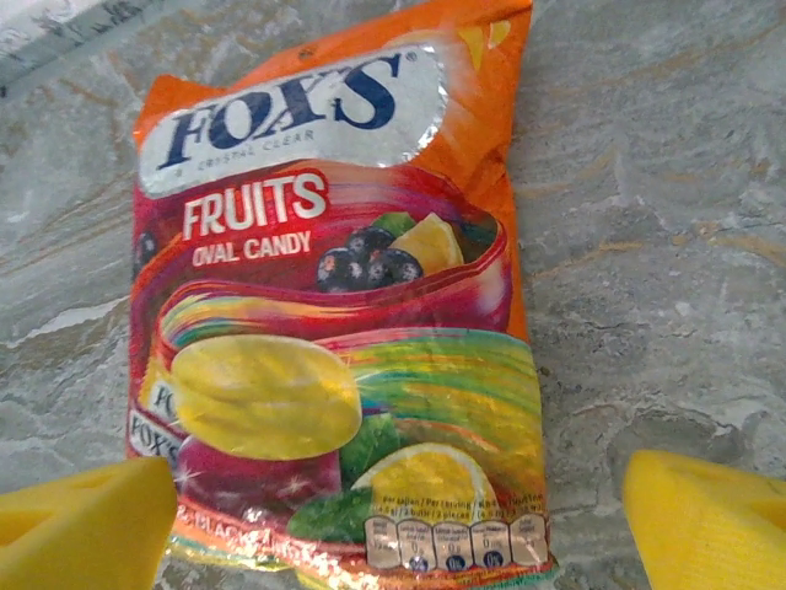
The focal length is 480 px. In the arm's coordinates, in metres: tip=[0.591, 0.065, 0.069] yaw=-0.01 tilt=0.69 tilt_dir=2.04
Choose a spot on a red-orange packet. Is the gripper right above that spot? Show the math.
Red-orange packet: pixel (337, 393)
Going straight down, the gripper lands at: (423, 464)
Gap right in the image: about -0.019 m
Gap up in the image: about 0.016 m
Image right, in the arm's axes = (cos(yaw), sin(yaw)) = (cos(-0.01), sin(-0.01)) = (1.000, -0.010)
Image up, in the arm's axes = (-sin(yaw), cos(yaw)) = (0.010, 1.000)
Move = gap right * image right + gap up * image up = -0.019 * (1.000, -0.010) + 0.016 * (0.010, 1.000) = (-0.019, 0.016) m
Target = tip + move = (0.591, 0.065) + (-0.019, 0.016) = (0.572, 0.081) m
Length of the move = sqrt((-0.019)^2 + 0.016^2) = 0.025 m
Lined up (within 0.02 m)? 0.025 >= 0.02, so no
